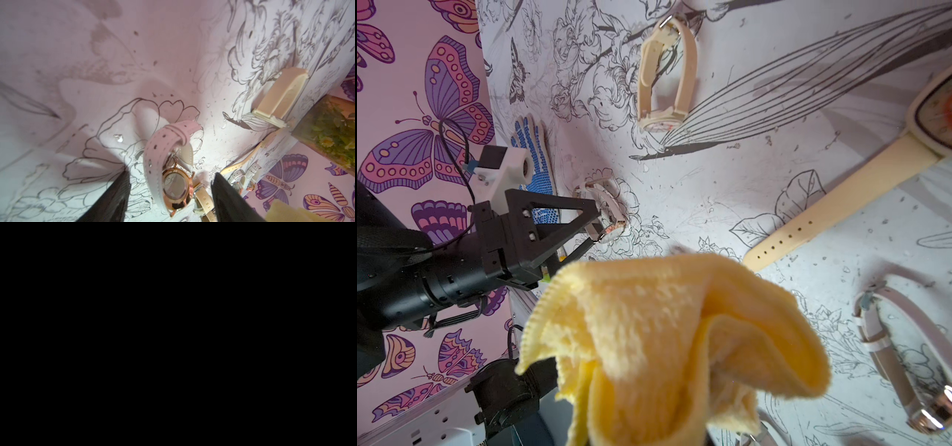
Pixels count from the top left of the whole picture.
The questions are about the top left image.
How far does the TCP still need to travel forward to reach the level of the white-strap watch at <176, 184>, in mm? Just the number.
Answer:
5
